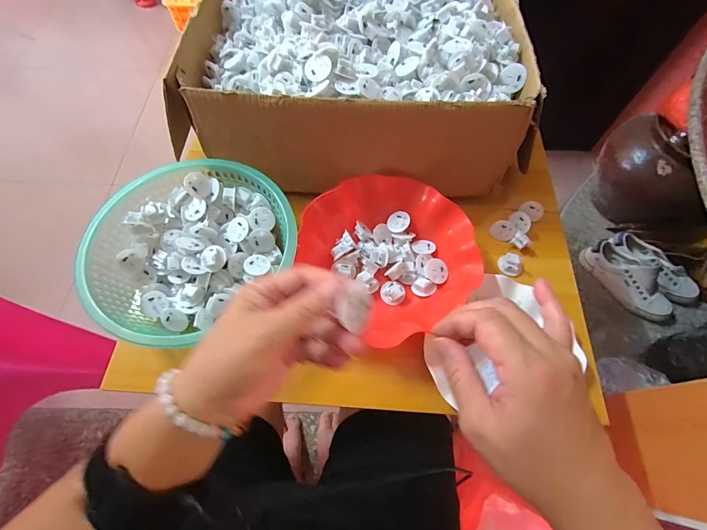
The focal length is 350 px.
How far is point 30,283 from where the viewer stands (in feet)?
4.673

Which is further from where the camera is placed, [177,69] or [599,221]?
[599,221]

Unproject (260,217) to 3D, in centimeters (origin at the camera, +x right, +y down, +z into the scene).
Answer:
(-12.0, -6.1, 44.9)

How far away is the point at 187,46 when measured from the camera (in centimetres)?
43.9

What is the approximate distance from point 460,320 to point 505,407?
55 mm

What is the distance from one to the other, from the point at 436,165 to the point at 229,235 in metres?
0.294

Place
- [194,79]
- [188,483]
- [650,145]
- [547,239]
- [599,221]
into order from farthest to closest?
[599,221] > [650,145] > [547,239] > [194,79] > [188,483]

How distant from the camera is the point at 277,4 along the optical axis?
0.497 meters

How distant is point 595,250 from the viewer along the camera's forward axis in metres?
0.927

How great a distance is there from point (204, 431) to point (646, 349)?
1061mm

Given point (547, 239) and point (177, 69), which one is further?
point (547, 239)

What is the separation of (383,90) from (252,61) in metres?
0.189

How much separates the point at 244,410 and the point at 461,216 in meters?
0.342

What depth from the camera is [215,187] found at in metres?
0.459

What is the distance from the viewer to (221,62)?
1.563ft

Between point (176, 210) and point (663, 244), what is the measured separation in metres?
1.305

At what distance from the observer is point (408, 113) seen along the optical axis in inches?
15.81

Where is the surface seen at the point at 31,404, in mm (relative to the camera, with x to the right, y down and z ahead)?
(-514, 222, 551)

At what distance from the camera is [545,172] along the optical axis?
0.571 metres

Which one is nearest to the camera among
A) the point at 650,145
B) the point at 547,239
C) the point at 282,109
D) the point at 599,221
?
the point at 282,109

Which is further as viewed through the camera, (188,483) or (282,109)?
(282,109)

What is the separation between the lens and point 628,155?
2.947ft

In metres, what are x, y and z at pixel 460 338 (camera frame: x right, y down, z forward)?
(0.069, 0.047, 0.223)
